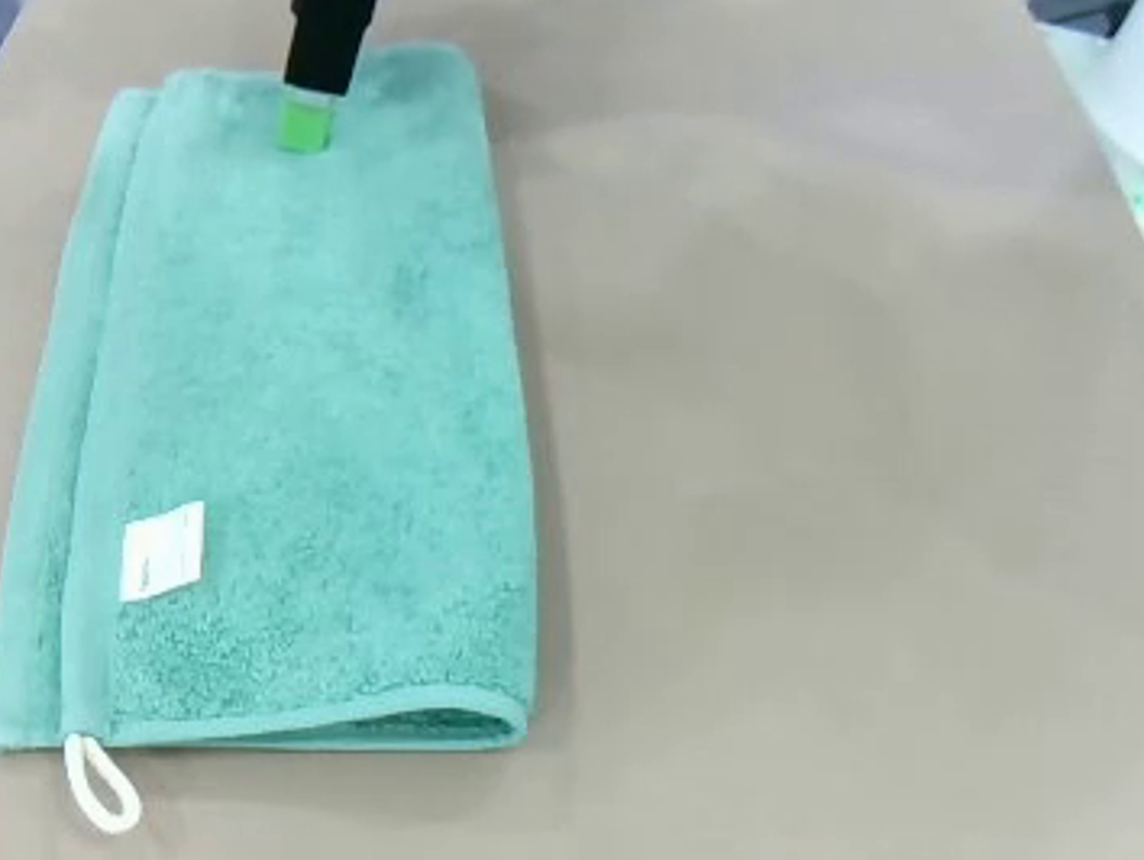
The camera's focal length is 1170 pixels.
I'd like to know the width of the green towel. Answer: about 18.6 centimetres
